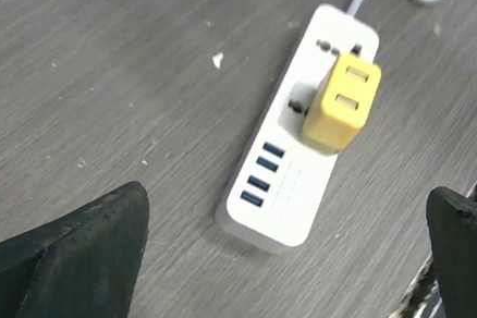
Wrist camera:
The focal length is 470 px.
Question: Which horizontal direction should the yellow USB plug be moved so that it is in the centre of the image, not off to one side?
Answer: left

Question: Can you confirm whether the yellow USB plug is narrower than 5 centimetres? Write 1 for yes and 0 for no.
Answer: 1

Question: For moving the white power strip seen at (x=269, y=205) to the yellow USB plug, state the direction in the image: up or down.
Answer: up

